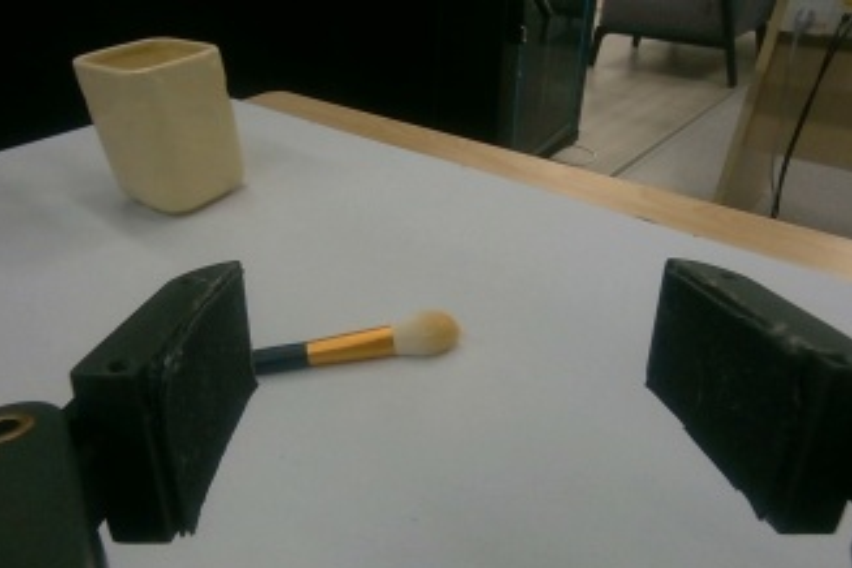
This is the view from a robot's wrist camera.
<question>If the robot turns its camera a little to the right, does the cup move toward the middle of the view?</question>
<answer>No.</answer>
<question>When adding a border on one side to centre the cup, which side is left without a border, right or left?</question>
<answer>Right.</answer>
